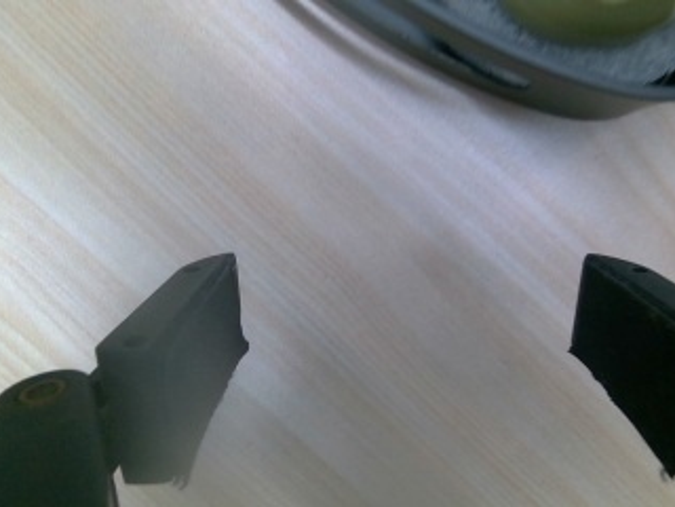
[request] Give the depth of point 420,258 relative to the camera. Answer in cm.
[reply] 15 centimetres
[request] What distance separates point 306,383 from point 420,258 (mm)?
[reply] 60 millimetres
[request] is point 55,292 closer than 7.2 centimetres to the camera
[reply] no
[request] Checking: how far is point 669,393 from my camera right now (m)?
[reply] 0.07 metres
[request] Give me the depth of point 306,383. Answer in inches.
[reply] 6 inches
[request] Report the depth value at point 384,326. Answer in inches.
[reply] 6 inches
